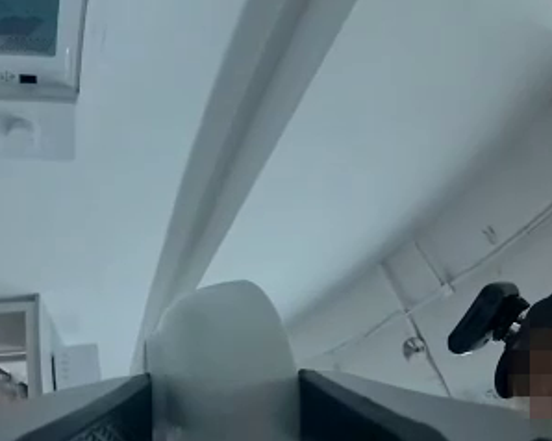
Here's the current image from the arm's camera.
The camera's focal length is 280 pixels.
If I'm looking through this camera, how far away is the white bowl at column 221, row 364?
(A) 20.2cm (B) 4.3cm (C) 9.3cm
C

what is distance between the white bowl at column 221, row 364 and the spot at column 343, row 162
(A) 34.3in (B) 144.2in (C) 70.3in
A

